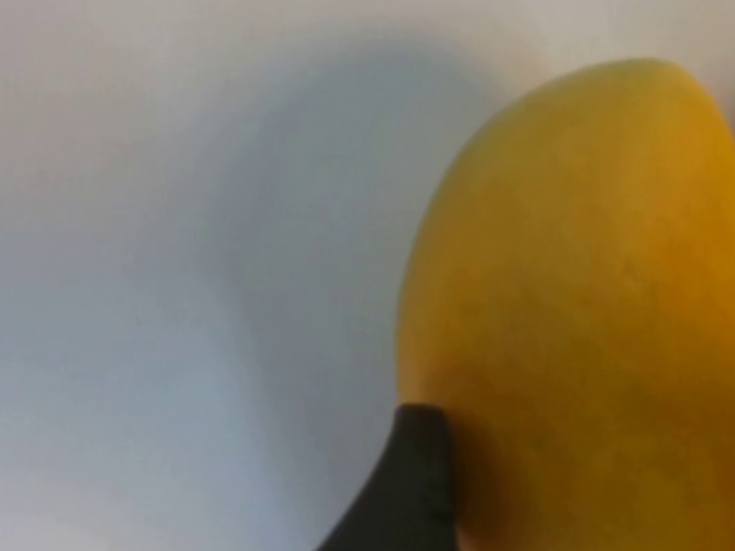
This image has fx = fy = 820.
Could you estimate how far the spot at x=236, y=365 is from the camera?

~167 mm.

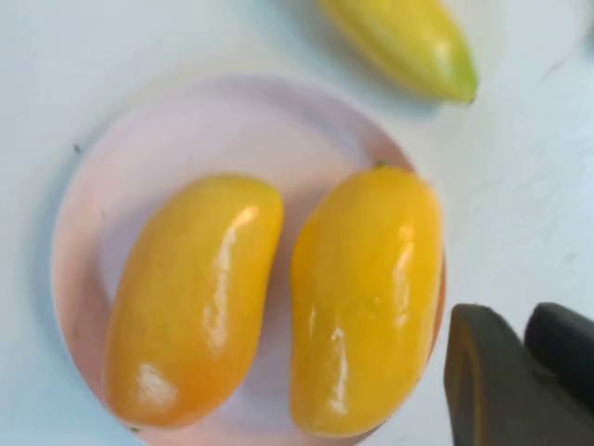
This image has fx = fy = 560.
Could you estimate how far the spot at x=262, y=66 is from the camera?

~274 mm.

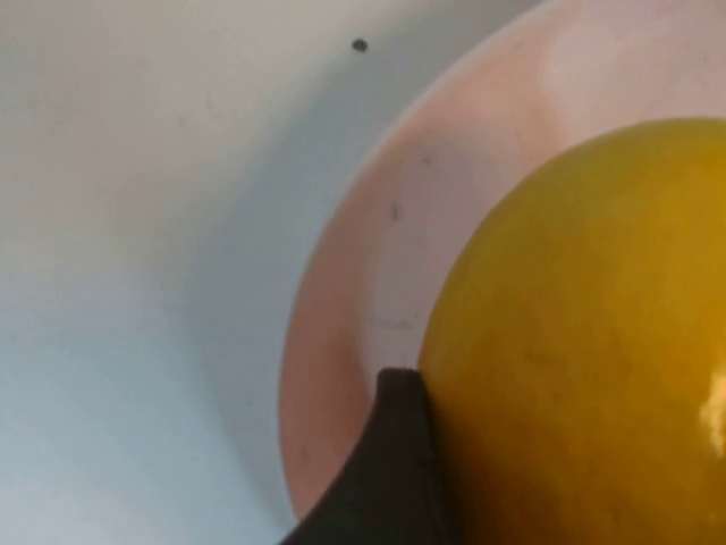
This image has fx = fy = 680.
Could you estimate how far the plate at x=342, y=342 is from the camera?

~160 mm.

